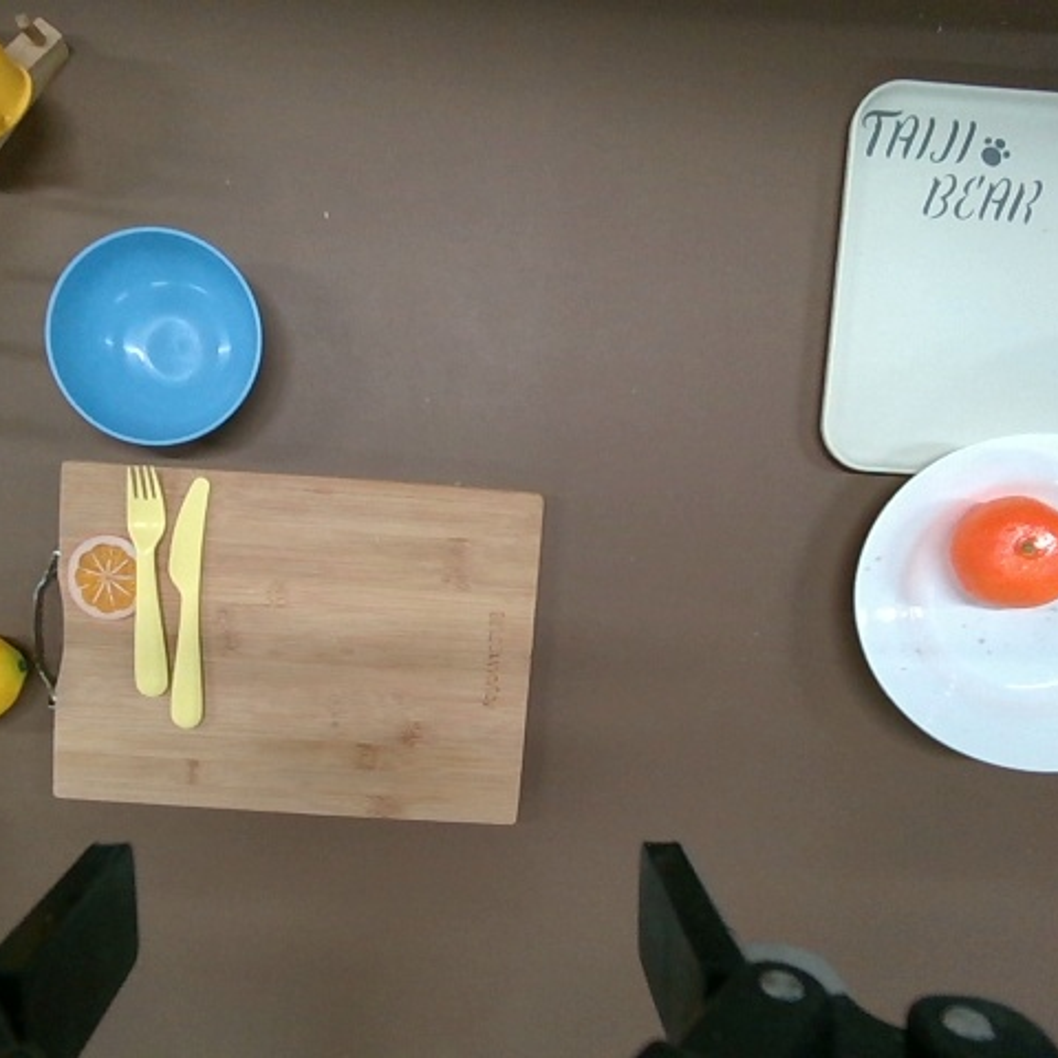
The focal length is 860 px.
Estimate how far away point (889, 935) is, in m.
0.636
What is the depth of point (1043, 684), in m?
0.622
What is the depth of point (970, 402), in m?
0.605
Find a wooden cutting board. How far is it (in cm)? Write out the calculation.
Pixel: (364, 605)
Endpoints: (65, 629), (529, 659)
Span in the image = sqrt((529 - 65)^2 + (659 - 629)^2) = 465 px
Physical span ≈ 32.0 cm
Distance = focal length * physical span / span in the image = 860 * 32.0 / 465 = 59.2 cm
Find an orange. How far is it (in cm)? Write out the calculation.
Pixel: (1017, 549)
Endpoints: (1017, 497), (1017, 607)
Span in the image = 607 - 497 = 110 px
Physical span ≈ 7.5 cm
Distance = focal length * physical span / span in the image = 860 * 7.5 / 110 = 58.6 cm
